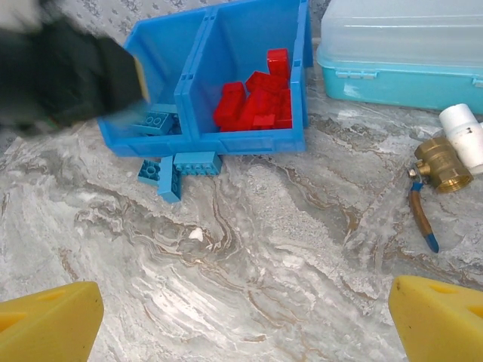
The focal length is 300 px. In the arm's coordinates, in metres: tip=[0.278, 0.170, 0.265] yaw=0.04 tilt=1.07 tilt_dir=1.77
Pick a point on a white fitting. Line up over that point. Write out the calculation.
White fitting: at (463, 131)
Spot straight below the gripper: (316, 353)
Offset right in the image: about 0.199 m
Offset up in the image: about 0.204 m
Image right, in the arm's axes = (cos(yaw), sin(yaw)) = (cos(0.04), sin(0.04)) = (0.999, 0.040)
Image up, in the arm's axes = (-sin(yaw), cos(yaw)) = (-0.040, 0.999)
Move = offset right * image right + offset up * image up = 0.199 * (0.999, 0.040) + 0.204 * (-0.040, 0.999) = (0.191, 0.212) m
Goal = tip + move = (0.278, 0.170) + (0.191, 0.212) = (0.469, 0.382) m
Length of the move = sqrt(0.191^2 + 0.212^2) = 0.285 m
Lined up to begin with (within 0.02 m)? 0.285 >= 0.02, so no
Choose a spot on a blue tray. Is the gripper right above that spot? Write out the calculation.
Blue tray: at (193, 52)
Spot straight below the gripper: (316, 353)
Offset right in the image: about -0.104 m
Offset up in the image: about 0.369 m
Image right, in the arm's axes = (cos(yaw), sin(yaw)) = (cos(0.04), sin(0.04)) = (0.999, 0.040)
Image up, in the arm's axes = (-sin(yaw), cos(yaw)) = (-0.040, 0.999)
Move = offset right * image right + offset up * image up = -0.104 * (0.999, 0.040) + 0.369 * (-0.040, 0.999) = (-0.119, 0.364) m
Goal = tip + move = (0.278, 0.170) + (-0.119, 0.364) = (0.159, 0.534) m
Length of the move = sqrt((-0.119)^2 + 0.364^2) = 0.383 m
Lined up (within 0.02 m)? 0.383 >= 0.02, so no
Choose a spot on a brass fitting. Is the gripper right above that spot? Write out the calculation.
Brass fitting: at (440, 164)
Spot straight below the gripper: (316, 353)
Offset right in the image: about 0.165 m
Offset up in the image: about 0.171 m
Image right, in the arm's axes = (cos(yaw), sin(yaw)) = (cos(0.04), sin(0.04)) = (0.999, 0.040)
Image up, in the arm's axes = (-sin(yaw), cos(yaw)) = (-0.040, 0.999)
Move = offset right * image right + offset up * image up = 0.165 * (0.999, 0.040) + 0.171 * (-0.040, 0.999) = (0.158, 0.177) m
Goal = tip + move = (0.278, 0.170) + (0.158, 0.177) = (0.436, 0.347) m
Length of the move = sqrt(0.158^2 + 0.177^2) = 0.237 m
Lined up (within 0.02 m)? 0.237 >= 0.02, so no
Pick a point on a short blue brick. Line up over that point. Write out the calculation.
Short blue brick: at (197, 164)
Spot straight below the gripper: (316, 353)
Offset right in the image: about -0.128 m
Offset up in the image: about 0.238 m
Image right, in the arm's axes = (cos(yaw), sin(yaw)) = (cos(0.04), sin(0.04)) = (0.999, 0.040)
Image up, in the arm's axes = (-sin(yaw), cos(yaw)) = (-0.040, 0.999)
Move = offset right * image right + offset up * image up = -0.128 * (0.999, 0.040) + 0.238 * (-0.040, 0.999) = (-0.137, 0.233) m
Goal = tip + move = (0.278, 0.170) + (-0.137, 0.233) = (0.141, 0.403) m
Length of the move = sqrt((-0.137)^2 + 0.233^2) = 0.270 m
Lined up to begin with (within 0.02 m)? 0.270 >= 0.02, so no
